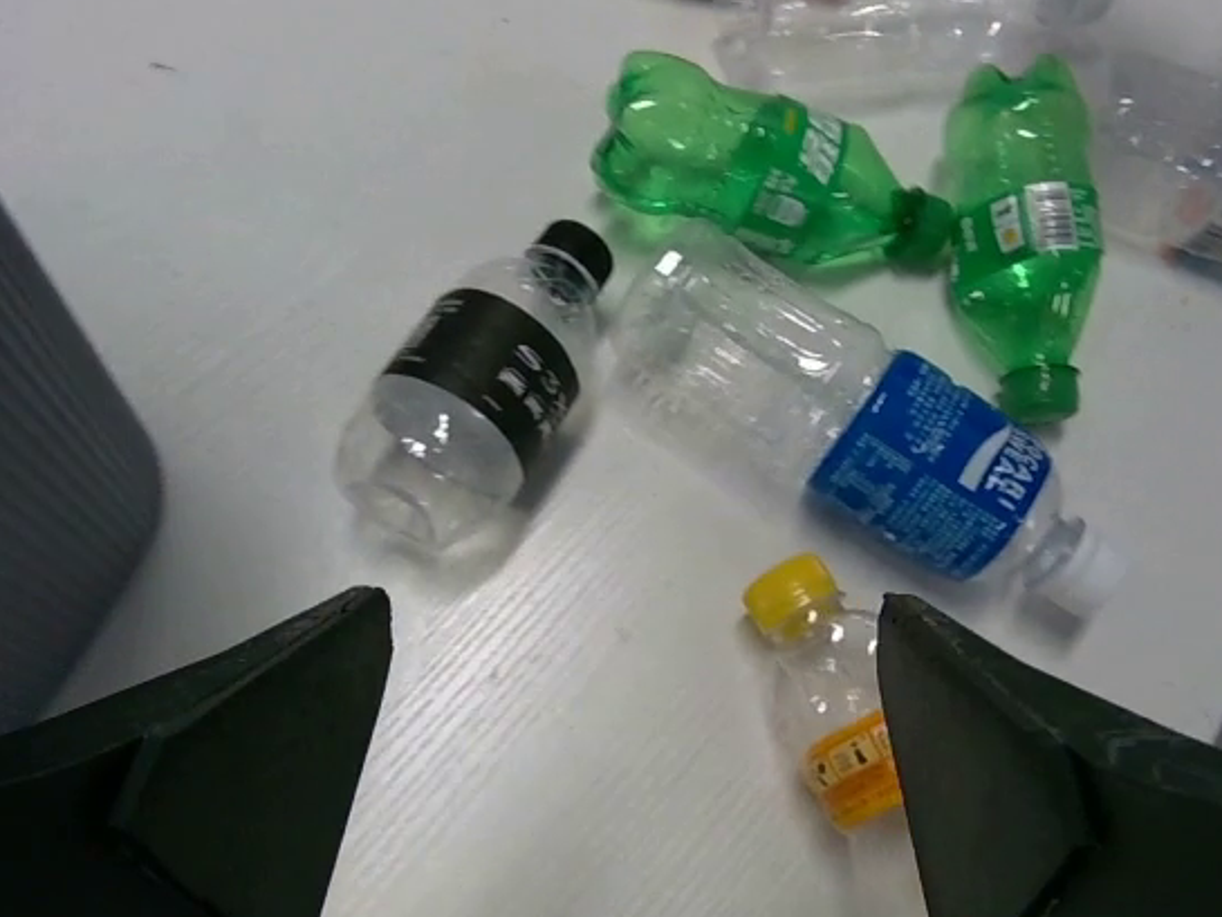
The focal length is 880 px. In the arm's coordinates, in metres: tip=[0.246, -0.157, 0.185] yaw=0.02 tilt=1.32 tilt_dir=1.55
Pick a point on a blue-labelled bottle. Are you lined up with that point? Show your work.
Blue-labelled bottle: at (758, 380)
Where the gripper would land, going straight down: (577, 766)
Error right in the image: about 0.067 m
Error up in the image: about 0.156 m
Image right, in the arm's axes = (cos(yaw), sin(yaw)) = (cos(0.02), sin(0.02)) = (1.000, 0.020)
Image up, in the arm's axes = (-sin(yaw), cos(yaw)) = (-0.020, 1.000)
Move = error right * image right + error up * image up = 0.067 * (1.000, 0.020) + 0.156 * (-0.020, 1.000) = (0.064, 0.157) m
Goal = tip + move = (0.246, -0.157) + (0.064, 0.157) = (0.310, 0.000) m
Length of the move = sqrt(0.064^2 + 0.157^2) = 0.170 m
Lined up (within 0.02 m)? 0.170 >= 0.02, so no
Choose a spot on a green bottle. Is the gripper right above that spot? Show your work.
Green bottle: at (774, 171)
Where the gripper would land, going straight down: (577, 766)
Error right in the image: about 0.066 m
Error up in the image: about 0.225 m
Image right, in the arm's axes = (cos(yaw), sin(yaw)) = (cos(0.02), sin(0.02)) = (1.000, 0.020)
Image up, in the arm's axes = (-sin(yaw), cos(yaw)) = (-0.020, 1.000)
Move = error right * image right + error up * image up = 0.066 * (1.000, 0.020) + 0.225 * (-0.020, 1.000) = (0.061, 0.226) m
Goal = tip + move = (0.246, -0.157) + (0.061, 0.226) = (0.307, 0.069) m
Length of the move = sqrt(0.061^2 + 0.226^2) = 0.234 m
Lined up (within 0.02 m)? 0.234 >= 0.02, so no
